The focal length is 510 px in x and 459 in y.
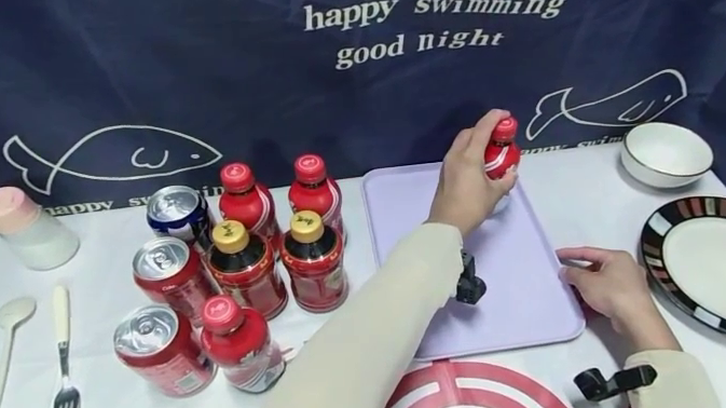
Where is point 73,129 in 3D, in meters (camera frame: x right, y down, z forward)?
(-0.312, -0.090, 0.561)

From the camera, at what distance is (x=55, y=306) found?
23.32 inches

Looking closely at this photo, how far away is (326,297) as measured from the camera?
54.6 centimetres

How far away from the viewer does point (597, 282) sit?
0.51 metres

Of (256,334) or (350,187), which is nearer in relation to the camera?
(256,334)

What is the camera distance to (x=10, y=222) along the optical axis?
56.2 cm

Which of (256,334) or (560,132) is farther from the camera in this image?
(560,132)

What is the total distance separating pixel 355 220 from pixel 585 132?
0.35 metres

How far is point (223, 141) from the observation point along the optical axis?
0.60 meters

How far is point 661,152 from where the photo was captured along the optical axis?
652 millimetres

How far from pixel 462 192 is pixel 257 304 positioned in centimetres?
24.6

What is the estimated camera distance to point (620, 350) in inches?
20.67

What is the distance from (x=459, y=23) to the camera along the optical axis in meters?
0.51

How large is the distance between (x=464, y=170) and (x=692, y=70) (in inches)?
14.51

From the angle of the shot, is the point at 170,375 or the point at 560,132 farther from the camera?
the point at 560,132

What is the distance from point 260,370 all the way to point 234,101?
0.30 m

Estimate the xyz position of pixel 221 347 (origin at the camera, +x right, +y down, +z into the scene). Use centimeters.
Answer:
(-11.9, 13.4, 43.3)

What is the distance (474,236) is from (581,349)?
7.29 inches

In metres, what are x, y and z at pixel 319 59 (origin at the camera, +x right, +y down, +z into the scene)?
(-0.043, -0.161, 0.510)

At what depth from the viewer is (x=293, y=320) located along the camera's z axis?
57.9 centimetres

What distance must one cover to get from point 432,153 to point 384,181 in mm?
75
